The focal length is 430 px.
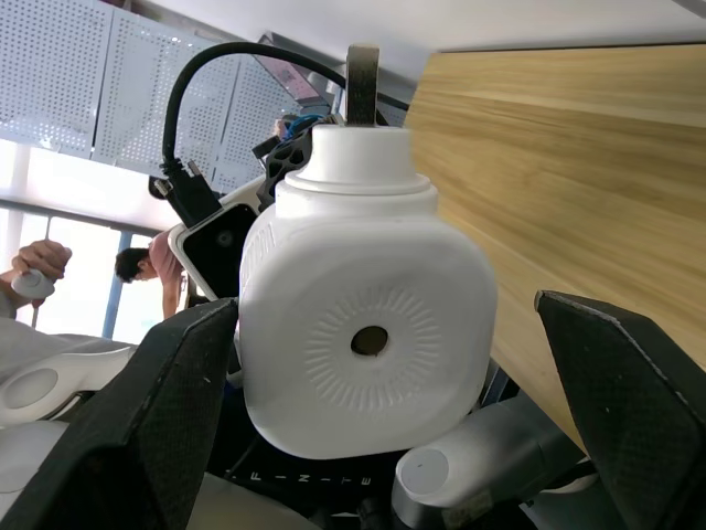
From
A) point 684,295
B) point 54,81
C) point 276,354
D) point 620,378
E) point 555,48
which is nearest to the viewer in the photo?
point 620,378

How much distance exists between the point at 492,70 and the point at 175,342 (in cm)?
52.5

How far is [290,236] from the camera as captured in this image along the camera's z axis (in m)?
0.09

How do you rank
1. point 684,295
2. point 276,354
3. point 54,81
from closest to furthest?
point 276,354
point 684,295
point 54,81

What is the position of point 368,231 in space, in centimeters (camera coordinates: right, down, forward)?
(0.3, -0.7, 8.7)

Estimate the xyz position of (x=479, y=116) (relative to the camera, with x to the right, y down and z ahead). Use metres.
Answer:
(0.145, -0.176, 0.501)

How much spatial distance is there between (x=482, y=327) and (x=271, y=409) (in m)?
0.05

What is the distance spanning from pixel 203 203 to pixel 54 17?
136.0 centimetres

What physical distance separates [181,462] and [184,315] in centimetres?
2.7

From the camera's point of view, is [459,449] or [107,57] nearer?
[459,449]

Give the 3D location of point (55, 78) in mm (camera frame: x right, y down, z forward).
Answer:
(-852, -536, 1206)

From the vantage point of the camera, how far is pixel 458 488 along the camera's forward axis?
17.90 inches

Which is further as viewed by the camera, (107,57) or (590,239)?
(107,57)

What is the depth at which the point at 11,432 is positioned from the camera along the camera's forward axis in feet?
0.92

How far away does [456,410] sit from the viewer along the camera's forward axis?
10.7 centimetres

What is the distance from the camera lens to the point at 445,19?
498 millimetres

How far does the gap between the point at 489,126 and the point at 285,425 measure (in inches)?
18.10

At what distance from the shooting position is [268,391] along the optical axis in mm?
97

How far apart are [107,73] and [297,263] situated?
4.807ft

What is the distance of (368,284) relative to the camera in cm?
9.0

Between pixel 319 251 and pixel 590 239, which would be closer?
pixel 319 251

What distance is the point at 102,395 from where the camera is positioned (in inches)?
2.50

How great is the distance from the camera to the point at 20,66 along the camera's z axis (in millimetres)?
1172
